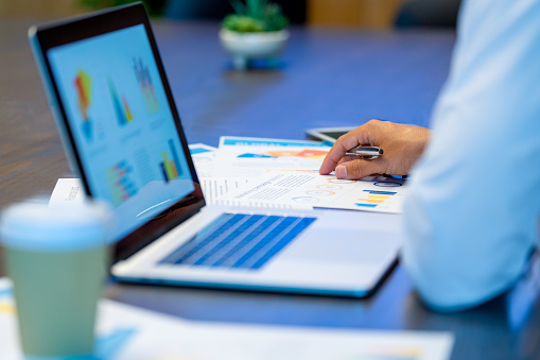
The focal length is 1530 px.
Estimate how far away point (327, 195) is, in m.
1.805
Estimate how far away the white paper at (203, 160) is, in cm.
198.5
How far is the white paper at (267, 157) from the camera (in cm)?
202.5
